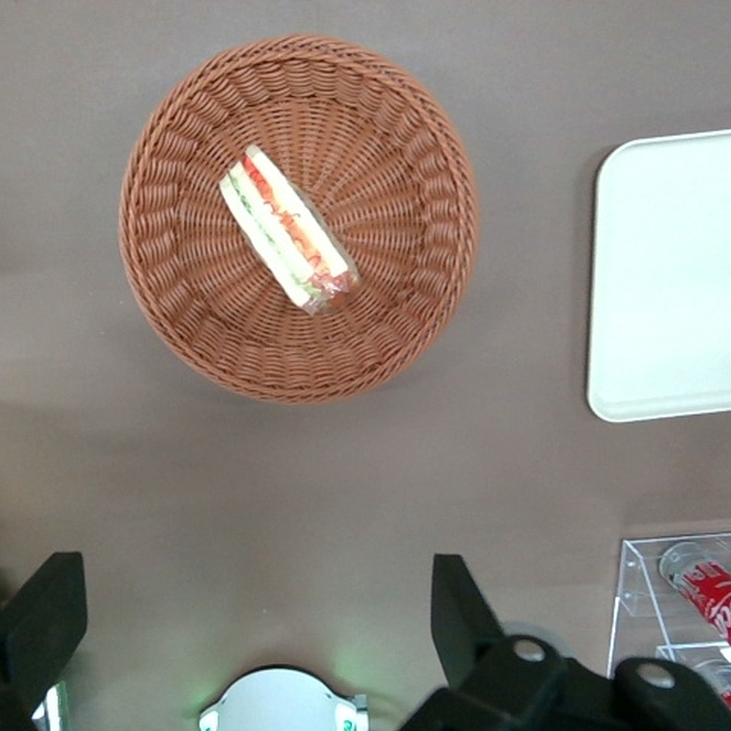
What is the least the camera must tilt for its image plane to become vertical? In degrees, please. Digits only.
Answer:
71
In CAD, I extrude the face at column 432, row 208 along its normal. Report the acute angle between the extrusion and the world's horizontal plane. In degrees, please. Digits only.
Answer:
29
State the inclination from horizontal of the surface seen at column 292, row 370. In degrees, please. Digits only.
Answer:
56
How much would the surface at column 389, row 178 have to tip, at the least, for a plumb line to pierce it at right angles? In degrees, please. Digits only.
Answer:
6
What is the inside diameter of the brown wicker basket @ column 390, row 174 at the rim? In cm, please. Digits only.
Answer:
27.4
